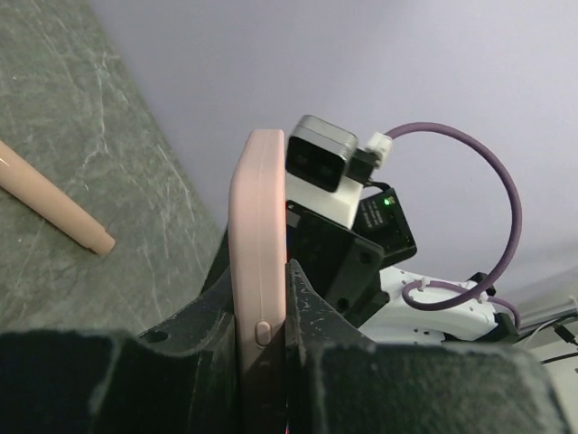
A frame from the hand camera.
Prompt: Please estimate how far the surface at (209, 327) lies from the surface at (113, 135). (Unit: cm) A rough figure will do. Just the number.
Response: 60

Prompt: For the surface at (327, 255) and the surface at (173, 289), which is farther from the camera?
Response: surface at (173, 289)

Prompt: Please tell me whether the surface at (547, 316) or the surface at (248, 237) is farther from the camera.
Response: surface at (547, 316)

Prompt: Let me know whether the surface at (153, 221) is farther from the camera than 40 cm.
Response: Yep.

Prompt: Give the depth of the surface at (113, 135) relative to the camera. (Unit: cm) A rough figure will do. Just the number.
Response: 60

